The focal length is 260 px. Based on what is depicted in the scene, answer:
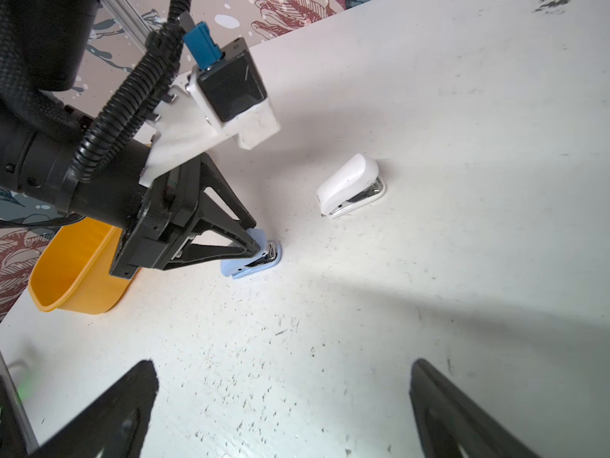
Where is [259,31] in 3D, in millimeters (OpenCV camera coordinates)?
(-106, -424, 574)

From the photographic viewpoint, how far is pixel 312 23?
1.588ft

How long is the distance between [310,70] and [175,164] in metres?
0.334

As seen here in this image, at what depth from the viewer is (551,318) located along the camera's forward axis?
160mm

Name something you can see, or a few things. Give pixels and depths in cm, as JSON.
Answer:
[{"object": "blue stapler", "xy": [249, 269], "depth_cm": 26.3}]

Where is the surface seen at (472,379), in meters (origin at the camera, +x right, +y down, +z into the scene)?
(0.097, 0.082, 0.161)

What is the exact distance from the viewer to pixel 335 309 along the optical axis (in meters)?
0.211

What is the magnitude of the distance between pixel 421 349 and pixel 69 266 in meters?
0.493

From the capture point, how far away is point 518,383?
0.153 m

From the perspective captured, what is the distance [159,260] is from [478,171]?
0.253 meters

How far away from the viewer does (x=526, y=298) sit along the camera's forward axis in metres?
0.169

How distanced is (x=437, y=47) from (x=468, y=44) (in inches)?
1.24

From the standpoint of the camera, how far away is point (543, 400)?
14.6 cm

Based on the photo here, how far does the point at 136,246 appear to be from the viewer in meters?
0.148

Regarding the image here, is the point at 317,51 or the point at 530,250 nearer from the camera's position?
the point at 530,250

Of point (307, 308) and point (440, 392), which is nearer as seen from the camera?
point (440, 392)

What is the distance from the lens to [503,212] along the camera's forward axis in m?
0.197

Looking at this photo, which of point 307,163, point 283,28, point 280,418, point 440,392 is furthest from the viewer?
point 283,28
